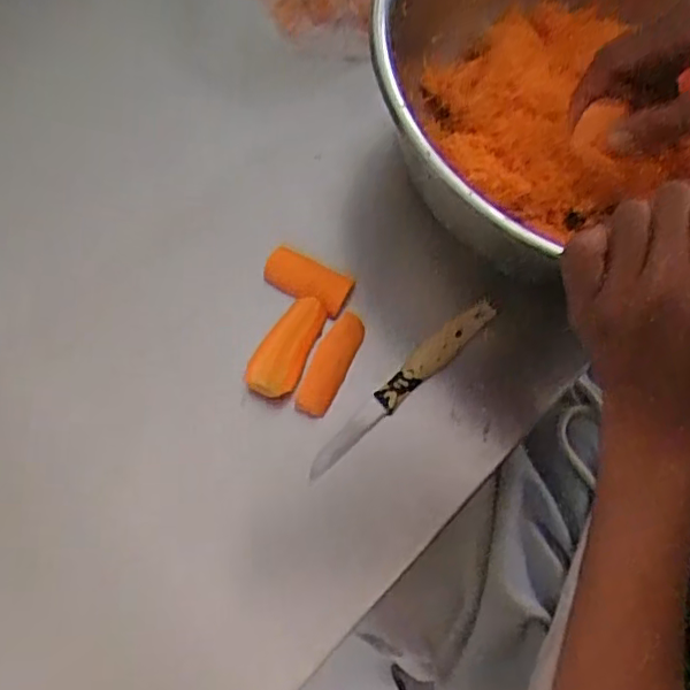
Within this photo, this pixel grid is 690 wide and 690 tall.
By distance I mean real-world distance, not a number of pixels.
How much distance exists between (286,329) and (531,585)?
23.5cm

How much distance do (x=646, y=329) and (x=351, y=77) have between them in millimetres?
314

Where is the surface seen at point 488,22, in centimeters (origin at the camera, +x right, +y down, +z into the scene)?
(10.0, -22.6, 49.1)

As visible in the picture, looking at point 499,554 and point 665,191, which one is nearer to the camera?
point 665,191

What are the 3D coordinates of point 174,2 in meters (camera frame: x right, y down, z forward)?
(-0.125, -0.250, 0.513)

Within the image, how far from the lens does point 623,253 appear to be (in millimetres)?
326

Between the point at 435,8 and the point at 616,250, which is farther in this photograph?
the point at 435,8

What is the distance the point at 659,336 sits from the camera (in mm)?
327

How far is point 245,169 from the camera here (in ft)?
1.676

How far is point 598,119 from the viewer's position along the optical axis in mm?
416

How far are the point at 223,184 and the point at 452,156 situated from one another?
0.559ft

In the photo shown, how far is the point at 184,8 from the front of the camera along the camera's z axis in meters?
0.521

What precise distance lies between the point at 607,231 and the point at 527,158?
0.538 feet

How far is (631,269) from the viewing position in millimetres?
324

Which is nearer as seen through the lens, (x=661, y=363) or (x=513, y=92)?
(x=661, y=363)

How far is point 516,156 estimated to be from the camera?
1.554 feet

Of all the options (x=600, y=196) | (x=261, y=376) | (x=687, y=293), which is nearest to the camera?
(x=687, y=293)

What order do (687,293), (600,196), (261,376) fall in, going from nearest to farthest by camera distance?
(687,293) → (261,376) → (600,196)

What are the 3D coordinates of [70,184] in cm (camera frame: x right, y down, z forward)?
(-26.7, -15.6, 68.1)

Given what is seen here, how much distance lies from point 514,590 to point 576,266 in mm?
242

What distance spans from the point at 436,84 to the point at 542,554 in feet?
1.082

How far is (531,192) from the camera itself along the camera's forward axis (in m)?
0.472

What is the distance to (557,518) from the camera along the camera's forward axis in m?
0.474
